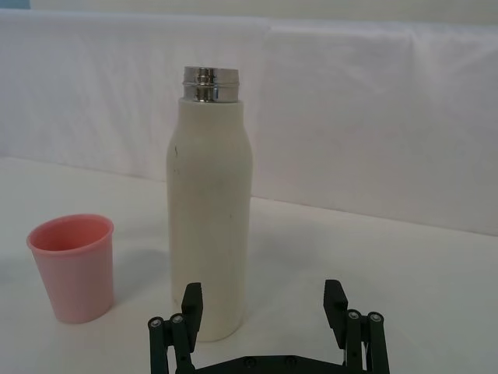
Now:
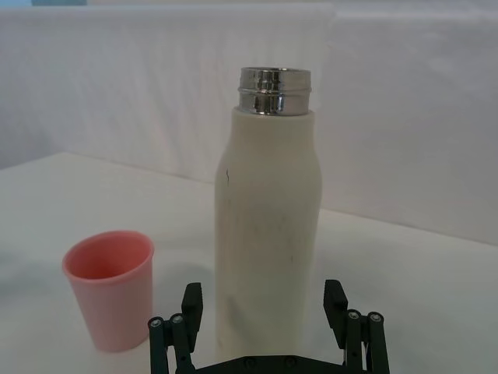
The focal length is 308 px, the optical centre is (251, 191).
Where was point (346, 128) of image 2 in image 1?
[284, 125]
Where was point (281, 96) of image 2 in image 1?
[216, 87]
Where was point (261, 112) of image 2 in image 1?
[201, 100]
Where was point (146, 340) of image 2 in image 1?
[107, 312]
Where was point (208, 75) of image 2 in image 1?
[158, 79]
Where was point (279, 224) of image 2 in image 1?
[219, 189]
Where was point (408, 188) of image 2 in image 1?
[338, 176]
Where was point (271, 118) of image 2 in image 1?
[209, 105]
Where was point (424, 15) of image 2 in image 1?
[340, 31]
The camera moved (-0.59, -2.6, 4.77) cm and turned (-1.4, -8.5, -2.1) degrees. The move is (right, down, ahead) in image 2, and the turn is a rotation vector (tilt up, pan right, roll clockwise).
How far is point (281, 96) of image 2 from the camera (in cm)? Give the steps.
Same point in image 1: (216, 87)
Lens distortion: small
Corrected for the turn = (216, 87) rotated by (1.4, 8.5, 2.1) degrees = (266, 79)
Disparity in y = 79 − 96 = -17 px
Pixels from centre = 79 − 191 = -112 px
Depth = (focal length × move down − pixels from centre × move ahead) ÷ disparity = (308 × (-2.6) − (-112) × 4.77) ÷ (-17) = (-800.8 − (-534.24)) ÷ (-17) = -266.56 ÷ (-17) = 15.7 cm
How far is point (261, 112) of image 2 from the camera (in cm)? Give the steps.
Same point in image 1: (201, 100)
Lens distortion: small
Corrected for the turn = (201, 100) rotated by (1.4, 8.5, 2.1) degrees = (250, 92)
Disparity in y = 92 − 112 = -20 px
Pixels from centre = 92 − 191 = -99 px
Depth = (focal length × move down − pixels from centre × move ahead) ÷ disparity = (308 × (-2.6) − (-99) × 4.77) ÷ (-20) = (-800.8 − (-472.23)) ÷ (-20) = -328.57 ÷ (-20) = 16.4 cm
